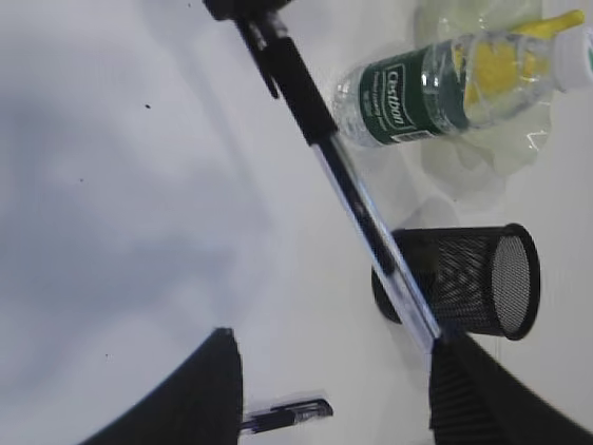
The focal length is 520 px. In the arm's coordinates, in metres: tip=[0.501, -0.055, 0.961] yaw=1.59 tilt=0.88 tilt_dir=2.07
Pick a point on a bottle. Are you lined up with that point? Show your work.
Bottle: pixel (422, 89)
Spot straight below the gripper: (38, 271)
Error right in the picture ~ 0.206 m
Error up in the picture ~ 0.105 m
Picture right, in the arm's axes = (cos(yaw), sin(yaw)) = (cos(1.59), sin(1.59)) = (-0.019, 1.000)
Picture up, in the arm's axes = (-sin(yaw), cos(yaw)) = (-1.000, -0.019)
Move = error right * picture right + error up * picture up = 0.206 * (-0.019, 1.000) + 0.105 * (-1.000, -0.019) = (-0.109, 0.204) m
New position = tip + move = (0.501, -0.055) + (-0.109, 0.204) = (0.392, 0.149) m
Length of the move = sqrt((-0.109)**2 + 0.204**2) = 0.231 m
Lined up (within 0.02 m)? 0.231 >= 0.02, so no
